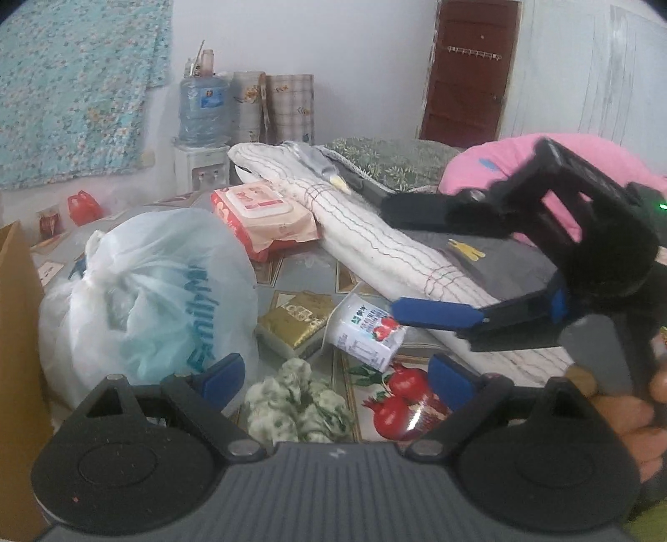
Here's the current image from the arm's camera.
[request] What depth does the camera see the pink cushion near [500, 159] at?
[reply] It's roughly 22.3 in from the lens.
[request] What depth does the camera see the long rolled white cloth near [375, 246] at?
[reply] It's roughly 14.6 in from the lens.
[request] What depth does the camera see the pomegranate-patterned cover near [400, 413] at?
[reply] It's roughly 9.1 in from the lens.
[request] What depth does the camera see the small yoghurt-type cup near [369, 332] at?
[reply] It's roughly 10.0 in from the lens.
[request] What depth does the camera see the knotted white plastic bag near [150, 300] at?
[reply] It's roughly 7.3 in from the lens.
